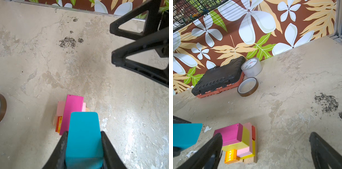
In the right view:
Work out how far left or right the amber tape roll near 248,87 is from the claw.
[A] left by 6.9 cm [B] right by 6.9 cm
[A] left by 6.9 cm
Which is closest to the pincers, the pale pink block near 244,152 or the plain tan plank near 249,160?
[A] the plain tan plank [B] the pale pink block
[B] the pale pink block
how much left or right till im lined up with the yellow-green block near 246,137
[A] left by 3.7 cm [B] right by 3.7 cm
[A] left by 3.7 cm
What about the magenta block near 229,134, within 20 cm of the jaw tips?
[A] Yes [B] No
[A] Yes
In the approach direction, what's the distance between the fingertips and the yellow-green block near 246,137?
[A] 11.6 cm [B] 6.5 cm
[B] 6.5 cm
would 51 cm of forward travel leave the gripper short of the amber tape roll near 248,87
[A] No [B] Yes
[A] No
